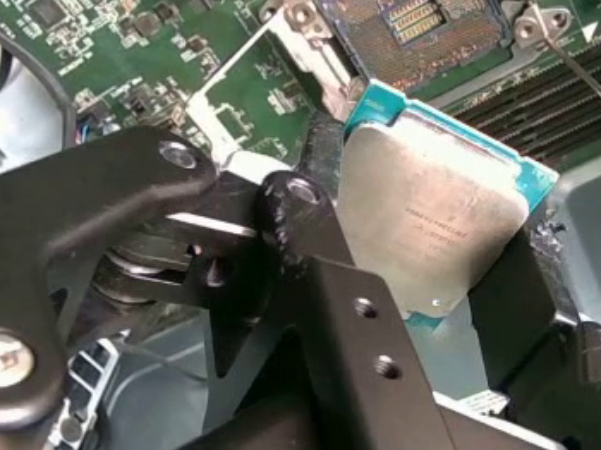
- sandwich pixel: Not visible
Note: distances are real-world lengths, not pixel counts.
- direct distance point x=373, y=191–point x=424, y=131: 1.6 cm
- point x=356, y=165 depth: 13.8 cm
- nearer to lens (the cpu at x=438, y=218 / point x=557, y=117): The cpu at x=438, y=218
